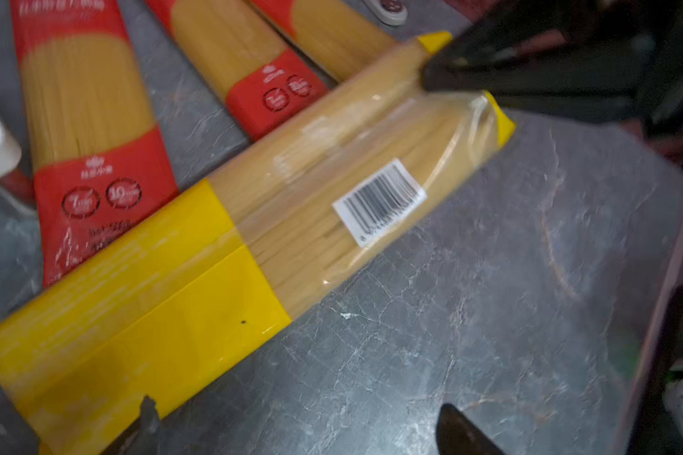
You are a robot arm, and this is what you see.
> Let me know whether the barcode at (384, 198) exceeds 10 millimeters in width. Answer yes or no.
yes
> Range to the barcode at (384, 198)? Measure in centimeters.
~15.3 centimeters
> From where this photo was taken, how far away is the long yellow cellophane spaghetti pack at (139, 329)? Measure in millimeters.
~153 millimeters
